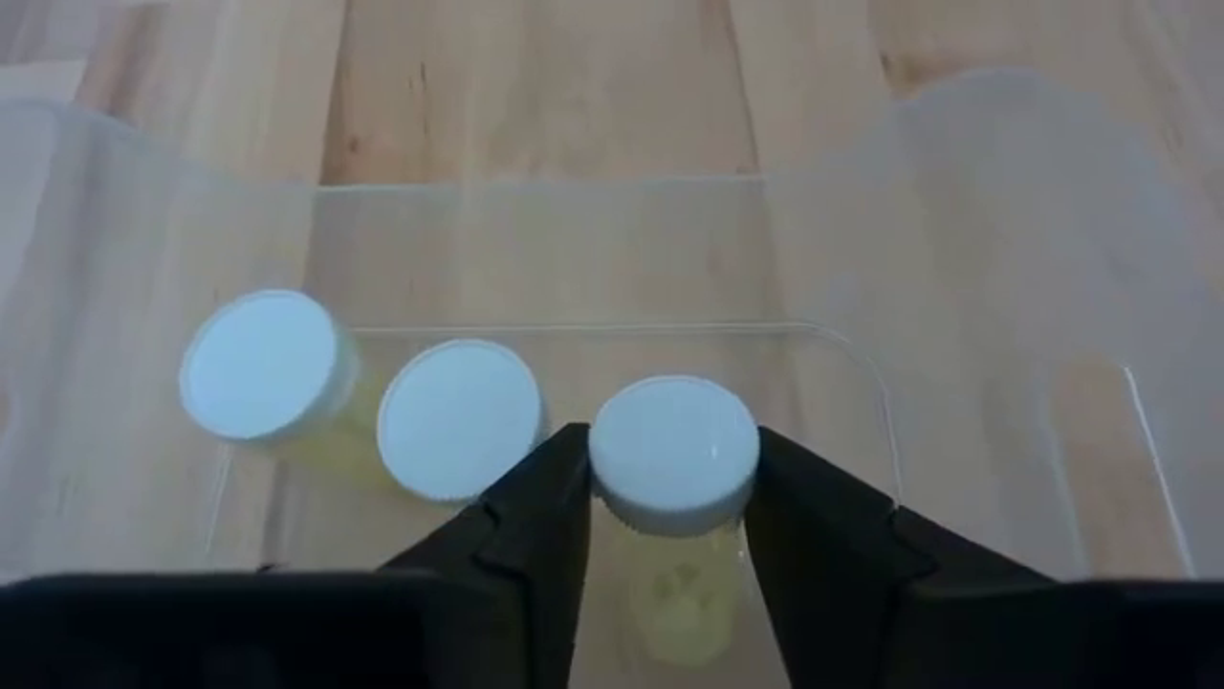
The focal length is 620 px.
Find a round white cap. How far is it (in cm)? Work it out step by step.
Pixel: (270, 360)
Edge pixels: (184, 406), (340, 328)
Size in pixels = sqrt((340 - 184)**2 + (406 - 328)**2) = 174 px
True size ~ 2.7 cm
Distance from the camera = focal length * true size / size in pixels = 620 * 2.7 / 174 = 9.6 cm
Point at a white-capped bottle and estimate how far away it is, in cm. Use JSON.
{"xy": [674, 431], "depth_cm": 9.7}
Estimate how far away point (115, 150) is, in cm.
20.4
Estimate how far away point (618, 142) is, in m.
0.198
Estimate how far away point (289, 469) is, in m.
0.162
